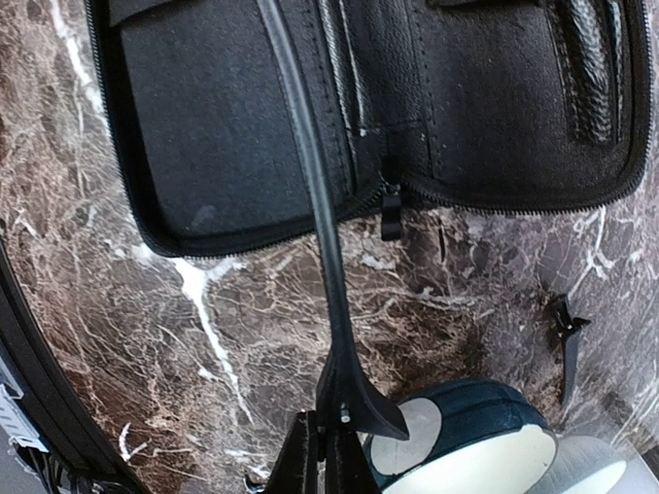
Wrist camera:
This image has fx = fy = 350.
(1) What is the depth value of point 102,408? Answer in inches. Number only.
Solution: 7.4
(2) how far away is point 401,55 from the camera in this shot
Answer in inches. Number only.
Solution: 4.4
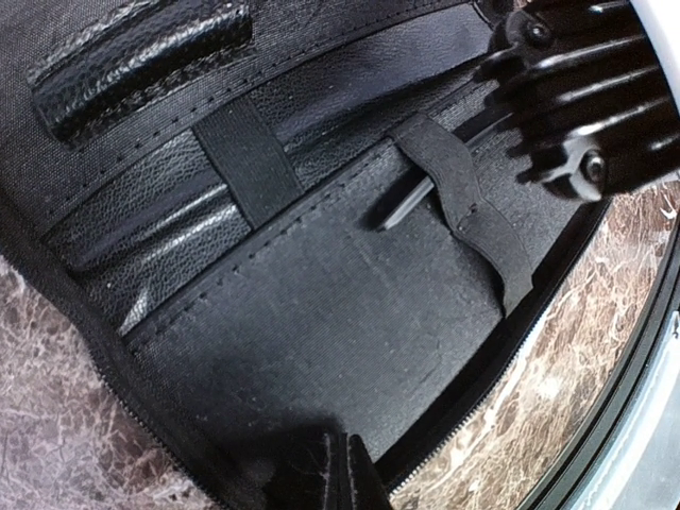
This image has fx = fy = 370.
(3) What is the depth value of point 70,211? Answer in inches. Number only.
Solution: 2.8
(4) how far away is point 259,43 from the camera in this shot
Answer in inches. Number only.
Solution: 3.4
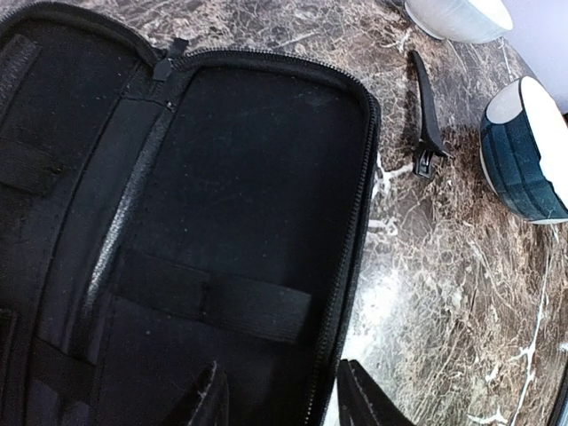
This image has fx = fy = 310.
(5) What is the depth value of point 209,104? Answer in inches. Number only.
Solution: 5.2
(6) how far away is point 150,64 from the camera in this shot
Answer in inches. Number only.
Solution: 5.1
